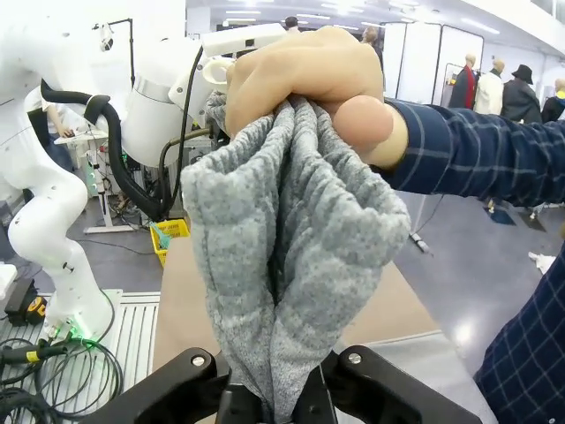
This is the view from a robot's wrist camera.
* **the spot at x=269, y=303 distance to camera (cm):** 8
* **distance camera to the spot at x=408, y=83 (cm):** 502
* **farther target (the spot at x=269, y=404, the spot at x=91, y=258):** spot at x=91, y=258
